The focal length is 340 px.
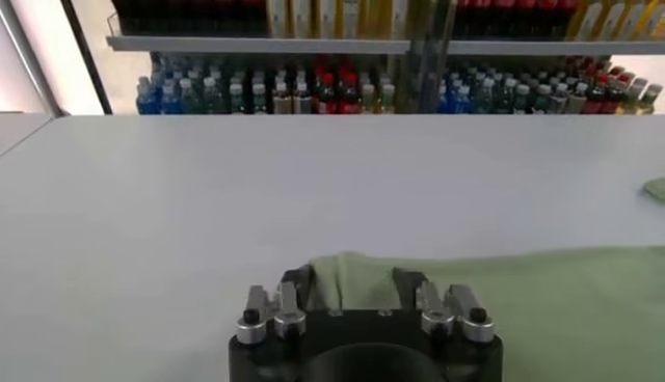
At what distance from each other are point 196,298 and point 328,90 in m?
0.992

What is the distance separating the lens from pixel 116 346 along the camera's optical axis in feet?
0.636

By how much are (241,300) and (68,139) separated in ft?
0.985

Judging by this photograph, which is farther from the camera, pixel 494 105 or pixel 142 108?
pixel 494 105

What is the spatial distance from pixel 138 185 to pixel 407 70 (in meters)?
0.962

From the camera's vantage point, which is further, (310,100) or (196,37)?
(310,100)

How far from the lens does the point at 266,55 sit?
125.1cm

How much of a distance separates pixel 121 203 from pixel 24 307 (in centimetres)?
10.1

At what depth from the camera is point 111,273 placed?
0.233 m

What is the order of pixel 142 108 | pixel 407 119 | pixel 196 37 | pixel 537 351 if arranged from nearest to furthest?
pixel 537 351 → pixel 407 119 → pixel 196 37 → pixel 142 108

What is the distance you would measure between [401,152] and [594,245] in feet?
0.622

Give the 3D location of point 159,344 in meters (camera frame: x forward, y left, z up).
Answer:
(0.196, 0.100, -0.085)

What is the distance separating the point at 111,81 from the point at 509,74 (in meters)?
1.672

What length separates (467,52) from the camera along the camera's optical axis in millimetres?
1078

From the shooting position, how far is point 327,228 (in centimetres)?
27.6

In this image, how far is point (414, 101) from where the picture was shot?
110.8cm

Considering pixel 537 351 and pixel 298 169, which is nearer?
pixel 537 351

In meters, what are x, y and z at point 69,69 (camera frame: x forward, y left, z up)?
(1.605, 1.246, 0.603)

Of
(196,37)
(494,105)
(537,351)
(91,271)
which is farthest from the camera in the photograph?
(494,105)

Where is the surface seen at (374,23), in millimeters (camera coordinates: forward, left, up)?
(1036, -128, 526)

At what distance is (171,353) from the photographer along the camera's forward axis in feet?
0.630

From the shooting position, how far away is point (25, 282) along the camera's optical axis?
225mm

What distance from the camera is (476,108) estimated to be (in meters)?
1.221
